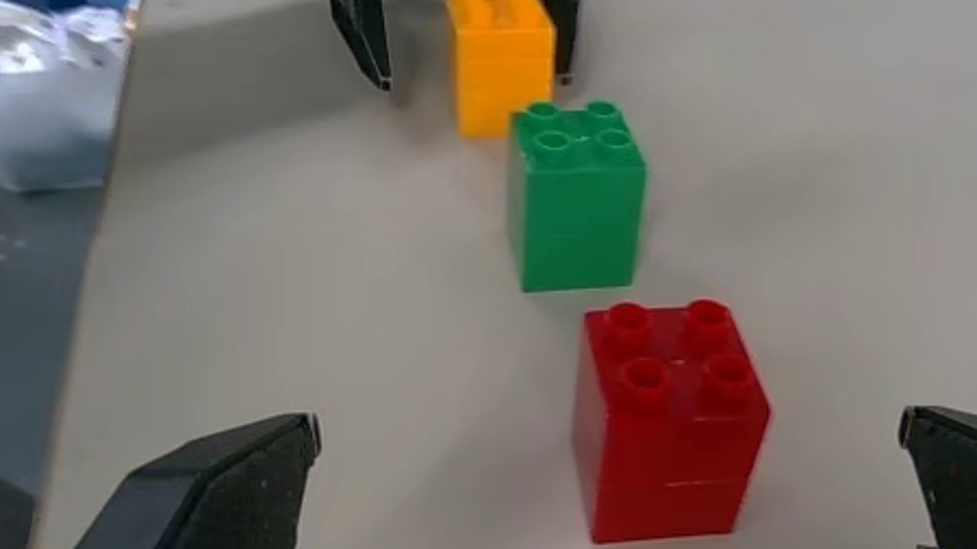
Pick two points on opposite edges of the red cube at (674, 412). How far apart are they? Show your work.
Real size ≈ 4.7 cm
Edges: (669, 309), (681, 536)
Size in pixels = √((681 - 669)² + (536 - 309)²) = 227 px
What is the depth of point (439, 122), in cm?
29.0
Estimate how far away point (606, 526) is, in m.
0.172
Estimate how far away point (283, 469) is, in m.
0.092
